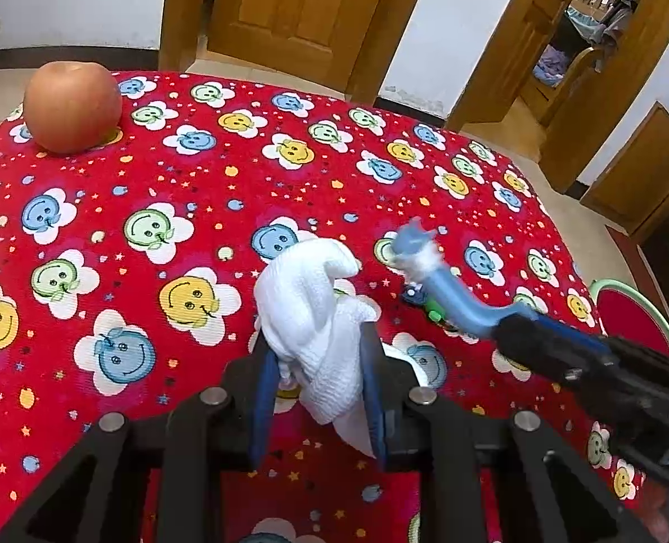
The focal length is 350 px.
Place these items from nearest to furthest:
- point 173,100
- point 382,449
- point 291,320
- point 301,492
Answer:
point 382,449 → point 291,320 → point 301,492 → point 173,100

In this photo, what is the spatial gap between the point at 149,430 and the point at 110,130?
21.9 cm

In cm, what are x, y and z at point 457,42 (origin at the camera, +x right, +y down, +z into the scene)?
(51.9, -92.7, 112.7)

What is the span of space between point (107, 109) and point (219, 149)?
8.8 centimetres

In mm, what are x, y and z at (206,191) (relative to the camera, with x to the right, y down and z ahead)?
(-78, -48, 196)

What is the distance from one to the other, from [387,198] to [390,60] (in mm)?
1286

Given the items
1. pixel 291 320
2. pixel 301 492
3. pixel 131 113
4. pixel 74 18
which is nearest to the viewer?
pixel 291 320

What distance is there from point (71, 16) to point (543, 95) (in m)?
3.62

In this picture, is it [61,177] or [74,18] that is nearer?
[61,177]

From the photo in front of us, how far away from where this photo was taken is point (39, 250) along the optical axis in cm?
13.5

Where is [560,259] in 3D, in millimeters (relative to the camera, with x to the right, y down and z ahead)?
(217, -7, 282)

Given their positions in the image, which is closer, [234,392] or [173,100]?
[234,392]

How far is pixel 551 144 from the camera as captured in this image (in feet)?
5.94

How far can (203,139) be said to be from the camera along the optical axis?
8.81 inches

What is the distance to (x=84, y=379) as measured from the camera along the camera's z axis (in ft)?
0.38

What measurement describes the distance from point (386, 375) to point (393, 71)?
1.48 metres

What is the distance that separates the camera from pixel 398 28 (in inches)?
43.25

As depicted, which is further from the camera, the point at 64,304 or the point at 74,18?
the point at 74,18

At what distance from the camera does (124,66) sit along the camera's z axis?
1152 mm

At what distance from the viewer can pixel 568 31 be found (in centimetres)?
237.7

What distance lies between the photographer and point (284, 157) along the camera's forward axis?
236mm

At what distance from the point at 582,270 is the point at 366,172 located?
5.282 ft

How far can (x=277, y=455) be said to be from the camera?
127mm
